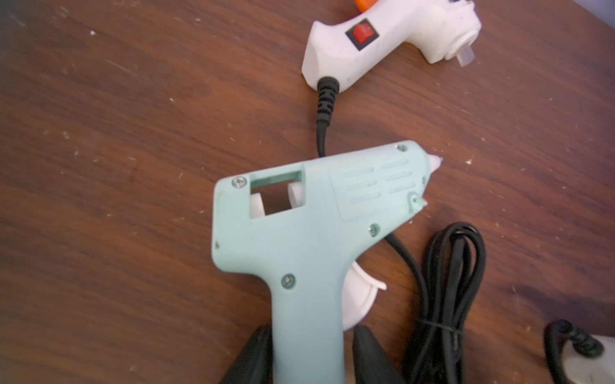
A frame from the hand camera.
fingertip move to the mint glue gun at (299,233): 3 mm left; 44 mm up; 5 mm forward
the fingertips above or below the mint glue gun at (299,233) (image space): below
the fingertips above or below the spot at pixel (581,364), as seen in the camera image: above
